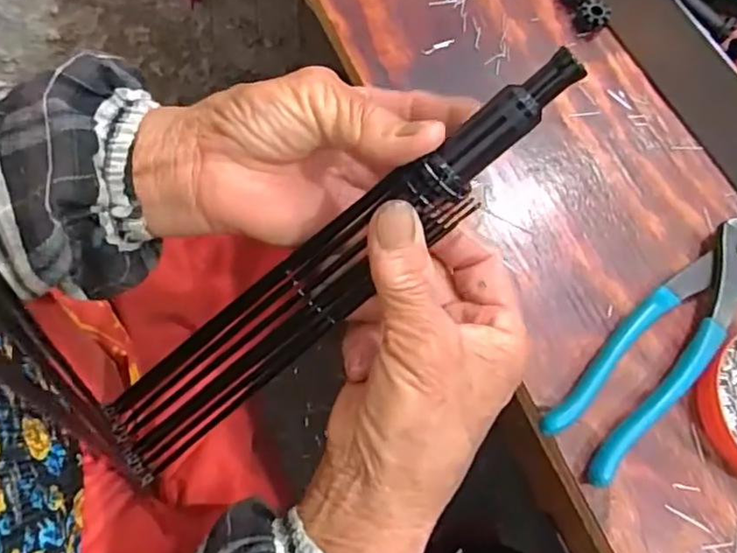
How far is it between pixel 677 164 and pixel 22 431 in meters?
0.369

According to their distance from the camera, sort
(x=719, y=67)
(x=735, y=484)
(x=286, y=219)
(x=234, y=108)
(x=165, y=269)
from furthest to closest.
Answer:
(x=165, y=269)
(x=719, y=67)
(x=735, y=484)
(x=286, y=219)
(x=234, y=108)

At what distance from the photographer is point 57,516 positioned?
0.256 m

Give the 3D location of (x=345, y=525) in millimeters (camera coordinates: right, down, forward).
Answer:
(-9, 92, 233)

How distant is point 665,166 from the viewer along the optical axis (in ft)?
1.183

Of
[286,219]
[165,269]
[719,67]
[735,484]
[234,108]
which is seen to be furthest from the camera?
[165,269]

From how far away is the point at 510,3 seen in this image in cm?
38.8

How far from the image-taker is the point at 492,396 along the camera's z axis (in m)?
0.241

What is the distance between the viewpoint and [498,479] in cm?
106.7

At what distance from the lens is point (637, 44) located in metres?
0.381

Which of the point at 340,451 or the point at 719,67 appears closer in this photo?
the point at 340,451

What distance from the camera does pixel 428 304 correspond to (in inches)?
9.00

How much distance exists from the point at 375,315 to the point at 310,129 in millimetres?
89

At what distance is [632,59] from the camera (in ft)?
1.262

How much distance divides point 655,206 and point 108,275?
29.2cm

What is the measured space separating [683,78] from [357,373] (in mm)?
278

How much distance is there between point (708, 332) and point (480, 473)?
0.819 metres

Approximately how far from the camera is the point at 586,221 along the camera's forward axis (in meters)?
0.339

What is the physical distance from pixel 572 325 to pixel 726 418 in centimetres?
8.3

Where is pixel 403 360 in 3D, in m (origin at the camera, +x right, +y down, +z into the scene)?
(0.012, 0.030, 0.221)

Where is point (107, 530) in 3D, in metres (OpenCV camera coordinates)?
(-0.131, 0.127, 0.314)

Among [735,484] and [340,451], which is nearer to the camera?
[340,451]
